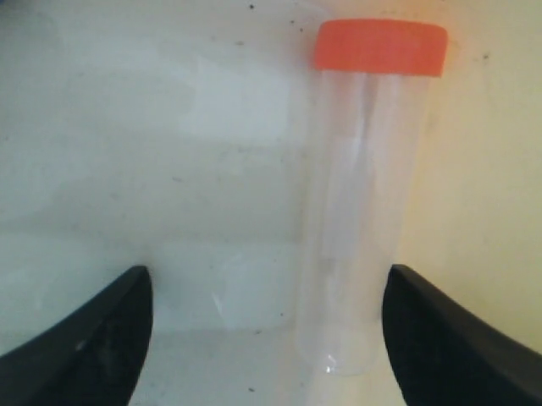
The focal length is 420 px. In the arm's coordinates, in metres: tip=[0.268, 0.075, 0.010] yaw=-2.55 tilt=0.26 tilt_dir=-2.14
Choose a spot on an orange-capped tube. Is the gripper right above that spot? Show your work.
Orange-capped tube: at (365, 211)
Spot straight below the gripper: (256, 272)
Error right in the image ≈ 0.036 m
Error up in the image ≈ 0.021 m
Image right, in the arm's axes = (cos(yaw), sin(yaw)) = (cos(-2.55), sin(-2.55)) = (-0.830, -0.558)
Image up, in the arm's axes = (-sin(yaw), cos(yaw)) = (0.558, -0.830)
Move = error right × image right + error up × image up = 0.036 × (-0.830, -0.558) + 0.021 × (0.558, -0.830) = (-0.018, -0.038) m
Target = tip + move = (0.268, 0.075) + (-0.018, -0.038) = (0.250, 0.037) m
Length of the move = √((-0.018)² + (-0.038)²) = 0.042 m
Lined up (within 0.02 m)? 0.042 ≥ 0.02, so no
